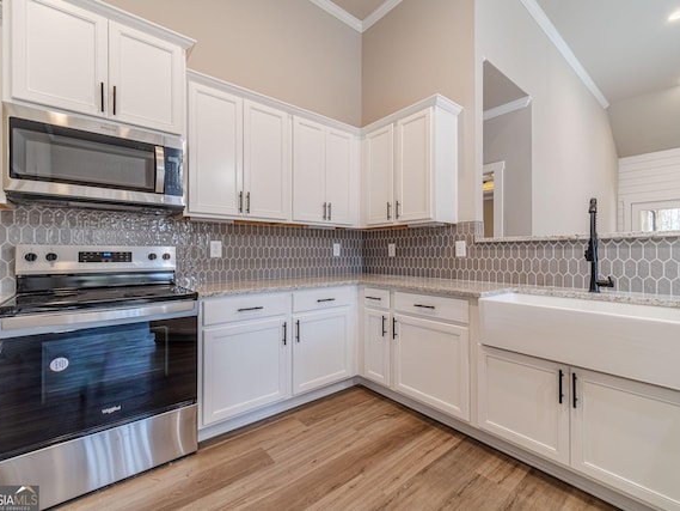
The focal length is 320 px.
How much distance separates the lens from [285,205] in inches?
95.2

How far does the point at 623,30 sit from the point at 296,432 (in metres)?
4.41

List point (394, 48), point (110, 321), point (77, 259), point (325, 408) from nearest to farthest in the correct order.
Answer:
point (110, 321)
point (77, 259)
point (325, 408)
point (394, 48)

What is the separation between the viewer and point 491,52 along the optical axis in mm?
2547

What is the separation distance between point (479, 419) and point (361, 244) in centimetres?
200

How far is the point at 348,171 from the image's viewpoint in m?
2.81

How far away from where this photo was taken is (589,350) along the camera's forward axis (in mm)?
1345

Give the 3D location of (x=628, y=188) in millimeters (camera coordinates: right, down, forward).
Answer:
(2980, -693, 3202)

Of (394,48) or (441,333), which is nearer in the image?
(441,333)

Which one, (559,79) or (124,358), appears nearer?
(124,358)

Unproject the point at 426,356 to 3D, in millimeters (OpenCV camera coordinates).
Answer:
(578, 671, 2097)

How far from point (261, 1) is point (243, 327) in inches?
105

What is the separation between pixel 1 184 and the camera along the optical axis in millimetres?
1485

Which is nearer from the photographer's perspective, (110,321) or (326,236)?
(110,321)

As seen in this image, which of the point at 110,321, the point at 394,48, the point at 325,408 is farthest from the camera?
the point at 394,48

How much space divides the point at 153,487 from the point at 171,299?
2.92 ft

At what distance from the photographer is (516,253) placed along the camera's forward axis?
7.17ft

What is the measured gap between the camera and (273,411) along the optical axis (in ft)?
7.22

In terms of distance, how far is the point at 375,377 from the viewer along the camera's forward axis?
2.45m

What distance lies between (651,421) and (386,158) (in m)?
2.22

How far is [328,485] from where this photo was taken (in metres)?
1.55

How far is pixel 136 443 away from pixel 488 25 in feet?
12.0

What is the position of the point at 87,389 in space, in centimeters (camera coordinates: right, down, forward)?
(-114, 61, 145)
